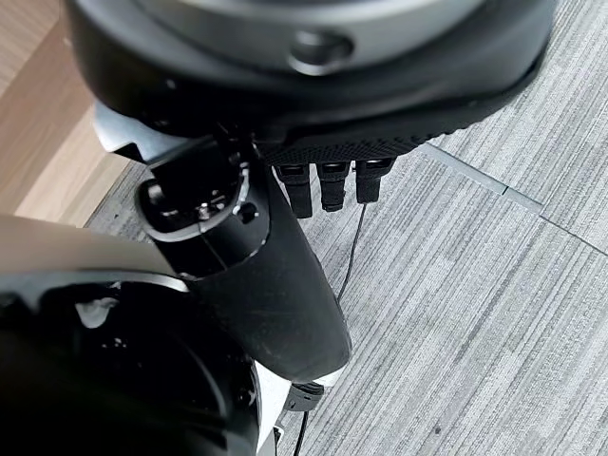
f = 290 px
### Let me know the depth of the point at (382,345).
~516 millimetres

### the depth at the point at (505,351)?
~506 millimetres

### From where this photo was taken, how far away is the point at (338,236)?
~551 millimetres

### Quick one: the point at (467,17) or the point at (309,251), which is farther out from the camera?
the point at (309,251)

